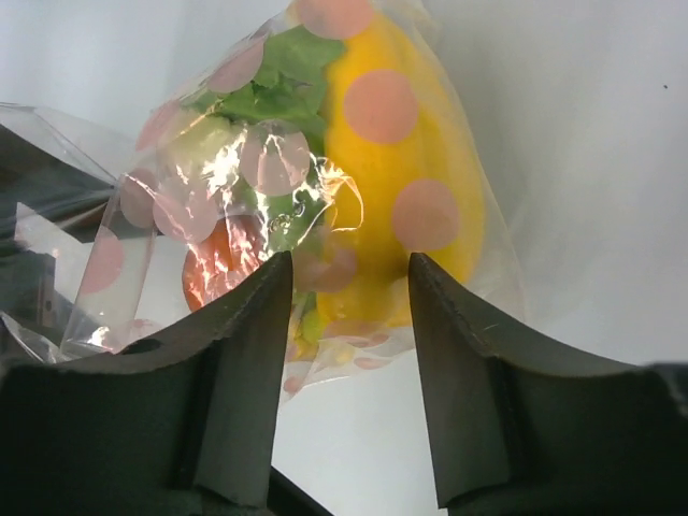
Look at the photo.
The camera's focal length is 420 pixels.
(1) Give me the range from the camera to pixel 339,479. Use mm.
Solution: 278 mm
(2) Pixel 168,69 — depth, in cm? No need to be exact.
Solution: 36 cm
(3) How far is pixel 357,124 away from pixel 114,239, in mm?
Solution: 158 mm
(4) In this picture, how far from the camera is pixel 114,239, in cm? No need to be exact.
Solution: 23 cm
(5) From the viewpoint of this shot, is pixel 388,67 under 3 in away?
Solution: no
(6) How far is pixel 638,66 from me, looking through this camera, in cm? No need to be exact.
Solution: 21 cm
